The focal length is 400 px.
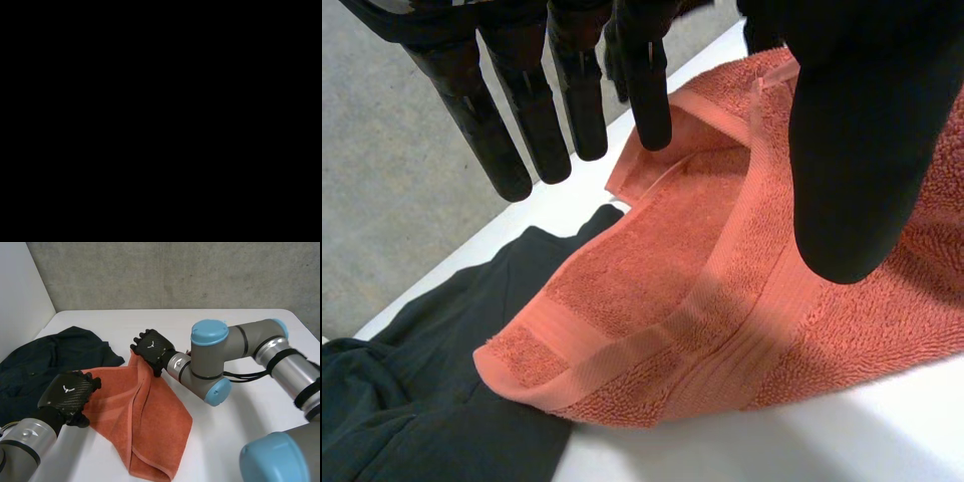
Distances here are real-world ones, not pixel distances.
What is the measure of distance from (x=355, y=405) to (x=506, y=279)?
0.146m

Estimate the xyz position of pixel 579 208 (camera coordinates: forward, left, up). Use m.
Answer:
(0.496, 0.080, 0.045)

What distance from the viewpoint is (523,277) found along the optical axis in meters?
0.358

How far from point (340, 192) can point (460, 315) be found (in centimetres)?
42.2

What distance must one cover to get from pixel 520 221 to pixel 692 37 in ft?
1.805

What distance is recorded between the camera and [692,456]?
7.48 inches

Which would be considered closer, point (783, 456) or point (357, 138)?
point (783, 456)

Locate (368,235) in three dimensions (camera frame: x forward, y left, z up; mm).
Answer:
(652, 460, 15)

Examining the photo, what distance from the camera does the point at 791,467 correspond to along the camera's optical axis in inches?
6.80

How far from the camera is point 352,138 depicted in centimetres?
61.1

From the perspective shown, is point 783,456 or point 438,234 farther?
point 438,234

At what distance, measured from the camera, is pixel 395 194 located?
2.150 ft

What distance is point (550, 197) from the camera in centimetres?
61.8

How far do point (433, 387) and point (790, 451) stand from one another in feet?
0.943

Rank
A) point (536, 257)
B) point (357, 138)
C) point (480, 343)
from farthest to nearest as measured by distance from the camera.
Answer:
point (357, 138)
point (536, 257)
point (480, 343)

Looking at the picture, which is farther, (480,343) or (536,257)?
(536,257)

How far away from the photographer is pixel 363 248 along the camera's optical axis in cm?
65.3

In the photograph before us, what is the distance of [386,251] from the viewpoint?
670mm

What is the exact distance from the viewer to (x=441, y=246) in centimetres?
70.8

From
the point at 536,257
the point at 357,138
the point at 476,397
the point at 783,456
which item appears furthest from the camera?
the point at 357,138

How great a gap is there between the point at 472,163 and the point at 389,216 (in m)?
0.161

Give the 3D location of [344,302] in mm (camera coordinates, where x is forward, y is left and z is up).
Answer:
(659, 506, -99)

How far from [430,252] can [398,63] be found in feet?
1.023
